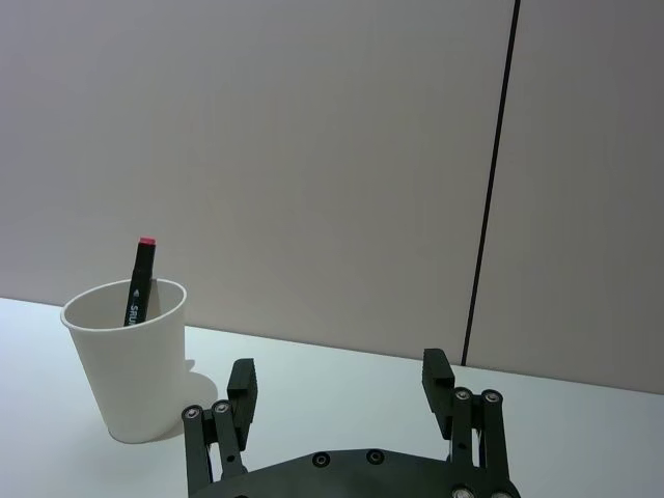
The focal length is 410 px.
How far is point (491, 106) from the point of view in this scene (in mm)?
336

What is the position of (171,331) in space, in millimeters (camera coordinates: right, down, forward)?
(-119, 62, 307)

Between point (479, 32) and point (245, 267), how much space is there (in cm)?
31.3

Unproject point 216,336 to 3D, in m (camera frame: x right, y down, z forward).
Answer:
(-0.133, 0.103, 0.480)

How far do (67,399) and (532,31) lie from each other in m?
0.511

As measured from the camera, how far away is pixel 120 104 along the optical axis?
41.6cm

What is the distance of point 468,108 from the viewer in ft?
1.118

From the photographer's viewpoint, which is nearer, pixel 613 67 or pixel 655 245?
pixel 613 67

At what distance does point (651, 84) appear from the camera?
0.305 metres

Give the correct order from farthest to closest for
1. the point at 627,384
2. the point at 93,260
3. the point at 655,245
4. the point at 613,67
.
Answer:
the point at 93,260, the point at 627,384, the point at 655,245, the point at 613,67

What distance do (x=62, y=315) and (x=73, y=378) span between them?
0.149 metres

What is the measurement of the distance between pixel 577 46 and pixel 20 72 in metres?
0.530

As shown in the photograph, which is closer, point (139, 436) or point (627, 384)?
point (139, 436)

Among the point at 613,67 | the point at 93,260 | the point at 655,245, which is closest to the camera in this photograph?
the point at 613,67

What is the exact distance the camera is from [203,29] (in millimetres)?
369

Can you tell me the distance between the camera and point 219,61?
0.376m

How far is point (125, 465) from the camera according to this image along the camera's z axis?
31.2 centimetres

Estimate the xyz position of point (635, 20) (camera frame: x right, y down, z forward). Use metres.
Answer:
(0.221, -0.166, 0.293)

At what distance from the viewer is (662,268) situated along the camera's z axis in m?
0.349

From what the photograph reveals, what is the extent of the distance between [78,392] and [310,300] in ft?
0.795

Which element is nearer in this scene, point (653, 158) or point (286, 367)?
point (653, 158)

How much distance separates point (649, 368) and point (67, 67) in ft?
2.117

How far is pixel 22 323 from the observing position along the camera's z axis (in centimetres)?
50.0
